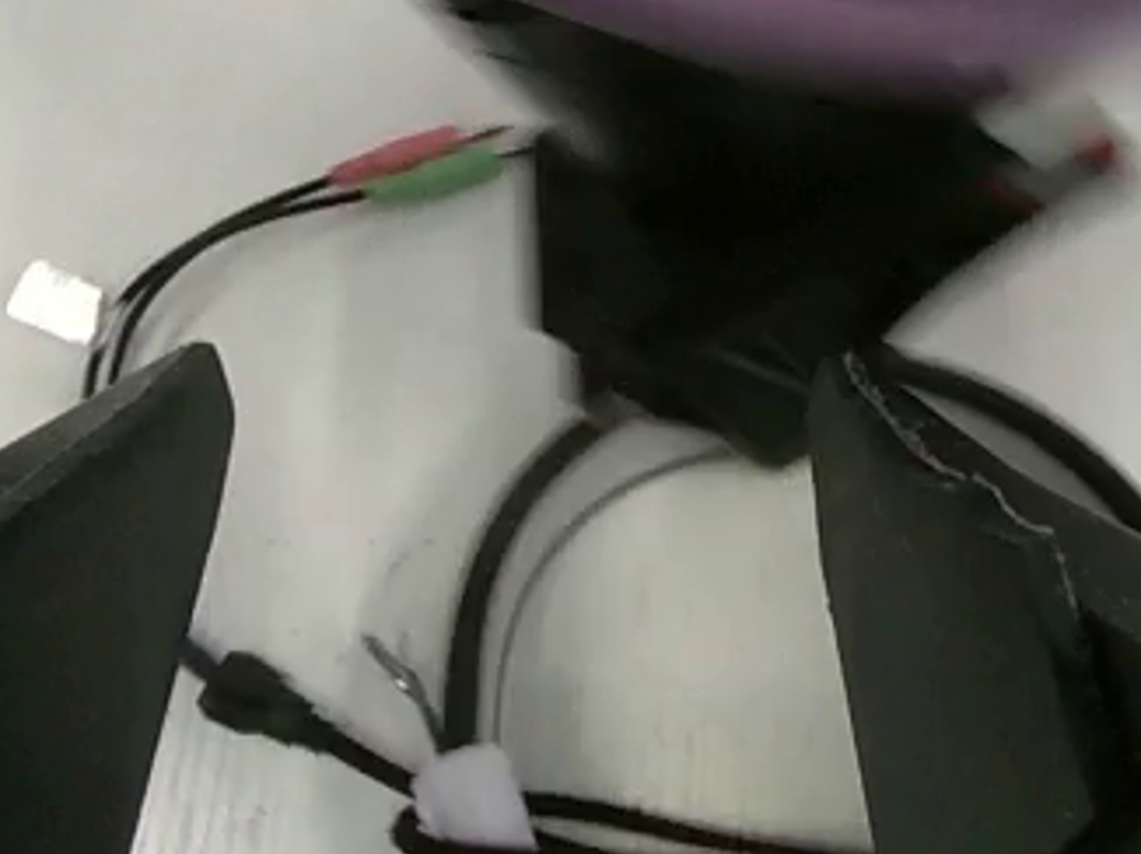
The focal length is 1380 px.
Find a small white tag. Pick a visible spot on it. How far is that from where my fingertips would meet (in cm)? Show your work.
Where the fingertips would meet: pixel (513, 390), depth ≈ 14.9 cm
Small white tag: pixel (54, 299), depth ≈ 31.4 cm
Ahead = object depth - fingertip depth = 31.4 - 14.9 = 16.5 cm
Right of the fingertips ≈ -11.2 cm
Down from the fingertips ≈ -0.2 cm
Straight-line distance = √(ahead² + right² + down²) = √(16.5² + (-11.2)² + (-0.2)²) = 19.9 cm
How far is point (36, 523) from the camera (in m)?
0.10
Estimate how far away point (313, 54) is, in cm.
34.7
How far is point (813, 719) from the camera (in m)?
0.30
